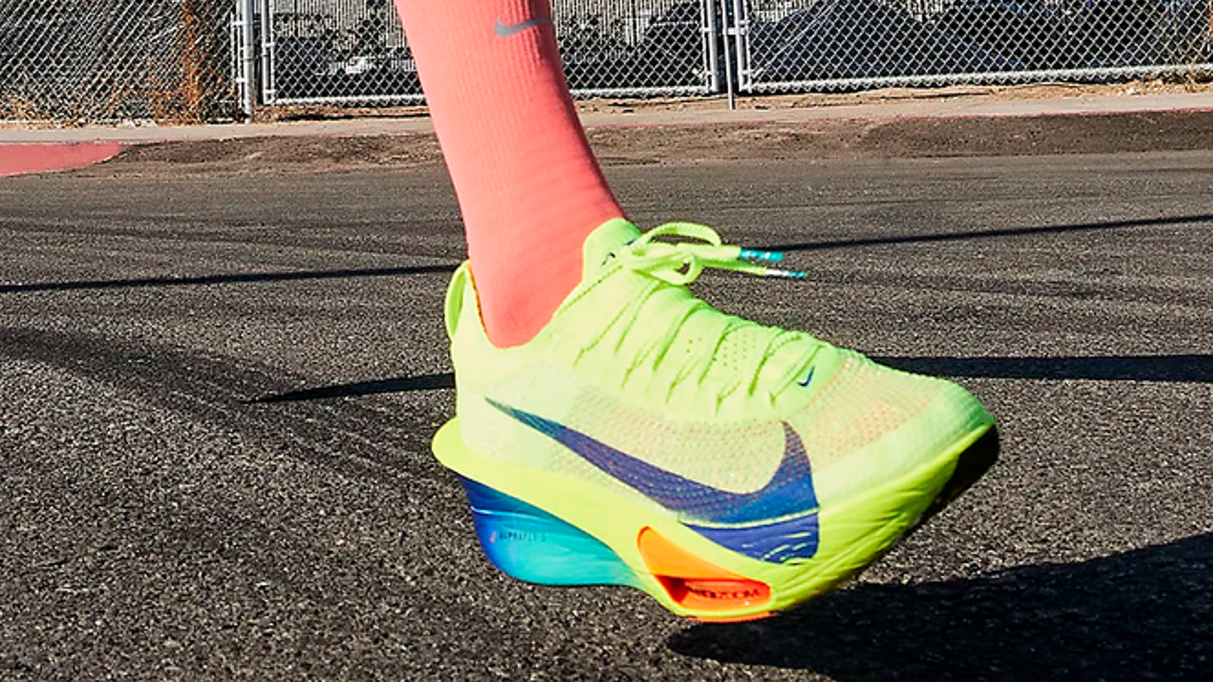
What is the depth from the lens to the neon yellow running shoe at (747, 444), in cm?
99.1
